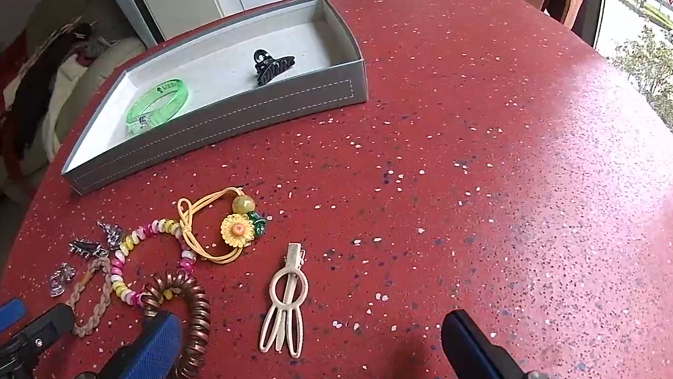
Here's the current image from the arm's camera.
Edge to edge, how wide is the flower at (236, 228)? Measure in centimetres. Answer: 1.8 cm
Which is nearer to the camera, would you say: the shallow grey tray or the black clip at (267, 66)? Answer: the shallow grey tray
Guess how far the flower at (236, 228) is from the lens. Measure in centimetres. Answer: 16.5 cm
